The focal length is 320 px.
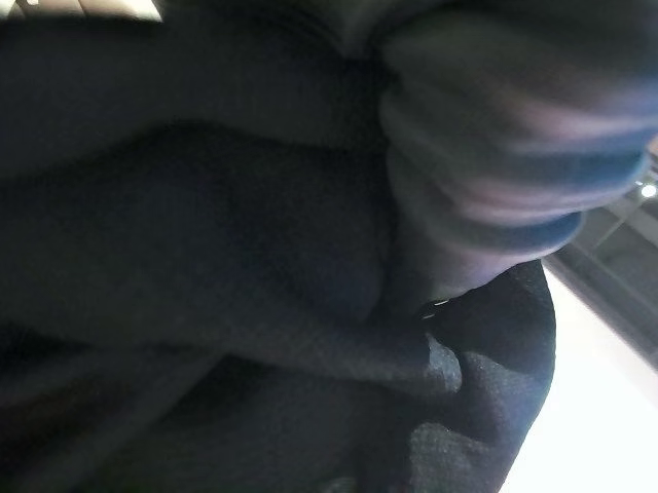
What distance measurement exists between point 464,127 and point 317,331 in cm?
5.0

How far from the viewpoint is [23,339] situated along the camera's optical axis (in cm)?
5.0

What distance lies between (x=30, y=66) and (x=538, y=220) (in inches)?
3.81

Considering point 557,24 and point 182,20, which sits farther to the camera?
point 182,20

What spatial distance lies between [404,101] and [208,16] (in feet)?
0.13

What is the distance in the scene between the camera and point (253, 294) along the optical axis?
6.5cm

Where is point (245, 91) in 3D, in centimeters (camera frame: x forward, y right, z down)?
(6.8, -1.9, -3.6)

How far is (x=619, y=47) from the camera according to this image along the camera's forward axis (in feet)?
0.12

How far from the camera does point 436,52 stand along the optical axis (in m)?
0.05

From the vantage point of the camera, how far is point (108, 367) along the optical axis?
0.204 feet

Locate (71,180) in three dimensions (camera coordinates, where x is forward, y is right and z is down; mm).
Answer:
(62, -51, -16)

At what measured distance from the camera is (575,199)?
0.06 metres

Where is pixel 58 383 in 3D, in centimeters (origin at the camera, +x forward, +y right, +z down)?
(6.3, -5.4, 2.3)

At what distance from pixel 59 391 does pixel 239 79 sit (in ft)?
0.24

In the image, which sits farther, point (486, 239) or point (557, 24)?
point (486, 239)

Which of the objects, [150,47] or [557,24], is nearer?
[557,24]

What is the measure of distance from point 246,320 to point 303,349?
14mm

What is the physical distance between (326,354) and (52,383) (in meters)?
0.05

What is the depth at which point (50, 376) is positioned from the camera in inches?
2.40

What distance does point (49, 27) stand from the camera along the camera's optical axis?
0.155ft

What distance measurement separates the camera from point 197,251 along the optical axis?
0.07 metres
